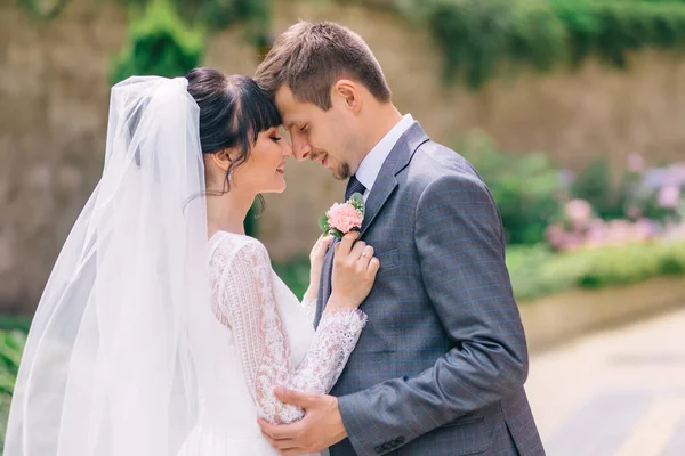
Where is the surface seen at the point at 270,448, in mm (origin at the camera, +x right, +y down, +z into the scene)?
(-189, 575, 2482)

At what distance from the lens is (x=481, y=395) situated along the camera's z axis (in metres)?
2.23

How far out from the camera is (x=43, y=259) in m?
9.46

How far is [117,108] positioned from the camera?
2590mm

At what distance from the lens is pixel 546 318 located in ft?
28.0

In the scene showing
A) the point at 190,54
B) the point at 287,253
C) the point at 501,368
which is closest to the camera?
the point at 501,368

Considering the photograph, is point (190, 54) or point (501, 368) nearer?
point (501, 368)

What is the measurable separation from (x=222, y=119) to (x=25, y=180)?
7.33 m

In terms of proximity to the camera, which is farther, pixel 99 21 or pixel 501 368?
pixel 99 21

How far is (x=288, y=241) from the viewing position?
11.0 metres

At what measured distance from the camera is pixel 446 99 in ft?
42.6

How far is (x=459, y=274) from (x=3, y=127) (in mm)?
7883

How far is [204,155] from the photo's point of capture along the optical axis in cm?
261

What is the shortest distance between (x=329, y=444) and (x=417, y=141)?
80 centimetres

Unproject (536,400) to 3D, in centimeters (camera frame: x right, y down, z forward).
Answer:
(139, 124, 684)

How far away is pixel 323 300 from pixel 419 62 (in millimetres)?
10221

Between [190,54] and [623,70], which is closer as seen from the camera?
[190,54]

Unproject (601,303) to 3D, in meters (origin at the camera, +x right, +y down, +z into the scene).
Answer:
(2.56, 0.75, 9.44)

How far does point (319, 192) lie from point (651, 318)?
13.0 ft

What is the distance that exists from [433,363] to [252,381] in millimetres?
462

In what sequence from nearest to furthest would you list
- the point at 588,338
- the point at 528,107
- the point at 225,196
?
the point at 225,196 < the point at 588,338 < the point at 528,107

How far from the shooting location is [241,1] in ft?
32.1

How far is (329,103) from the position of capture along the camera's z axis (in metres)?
2.47
